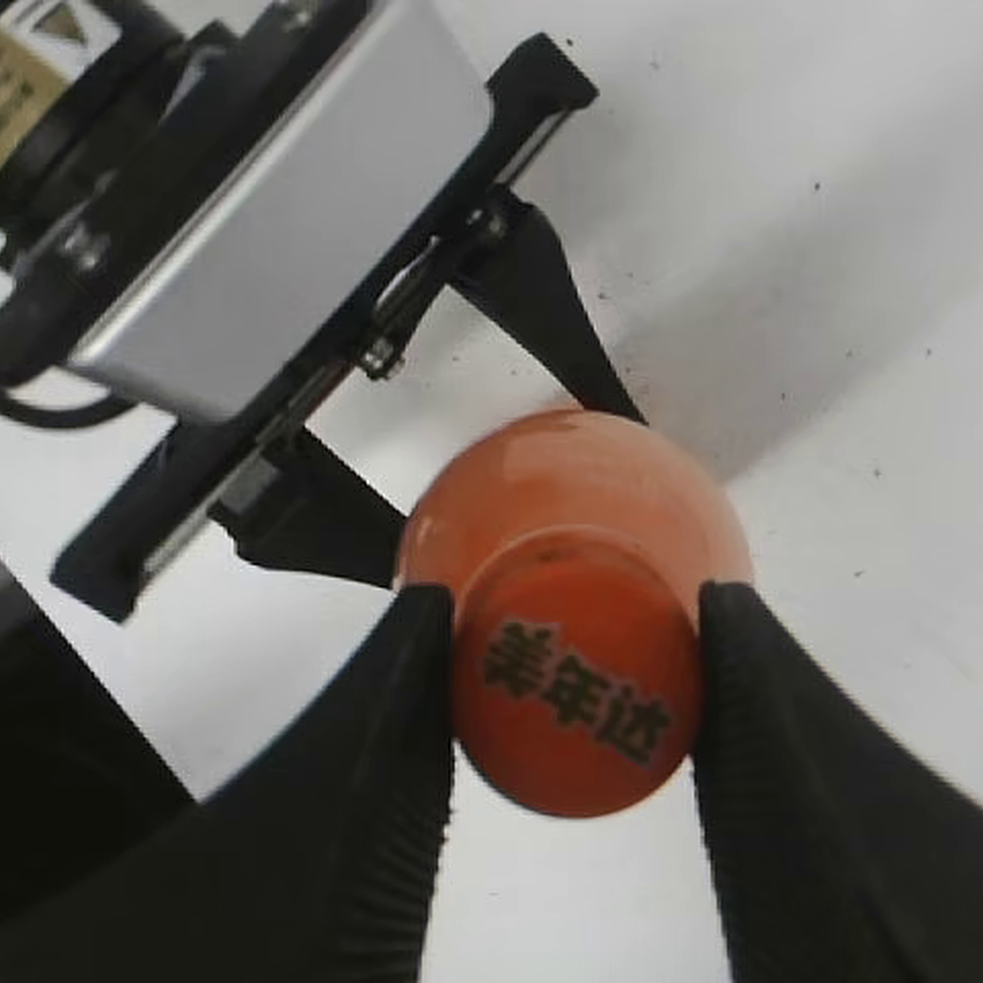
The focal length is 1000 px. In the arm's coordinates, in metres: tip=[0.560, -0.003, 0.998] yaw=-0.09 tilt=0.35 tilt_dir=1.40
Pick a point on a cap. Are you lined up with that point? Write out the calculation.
Cap: at (574, 695)
Spot straight below the gripper: (578, 665)
Gap right in the picture ≈ -0.001 m
Gap up in the picture ≈ -0.001 m
Picture right, in the arm's axes = (cos(yaw), sin(yaw)) = (cos(-0.09), sin(-0.09)) = (0.996, -0.090)
Picture up, in the arm's axes = (-sin(yaw), cos(yaw)) = (0.090, 0.996)
Move = gap right × picture right + gap up × picture up = -0.001 × (0.996, -0.090) + (-0.001) × (0.090, 0.996) = (-0.001, -0.001) m
Target = tip + move = (0.560, -0.003) + (-0.001, -0.001) = (0.559, -0.004) m
Length of the move = √((-0.001)² + (-0.001)²) = 0.001 m
Lined up (within 0.02 m)? 0.001 < 0.02, so yes
